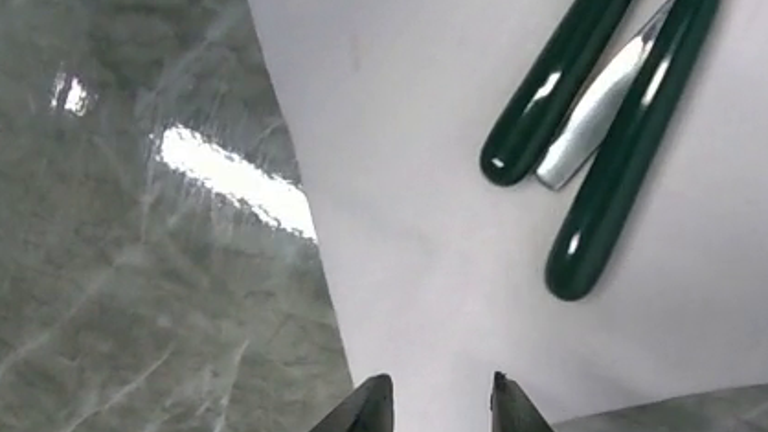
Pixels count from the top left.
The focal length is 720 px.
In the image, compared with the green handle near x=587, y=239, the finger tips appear lower.
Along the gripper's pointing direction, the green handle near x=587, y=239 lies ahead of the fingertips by 0.051 m.
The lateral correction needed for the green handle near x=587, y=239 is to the right.
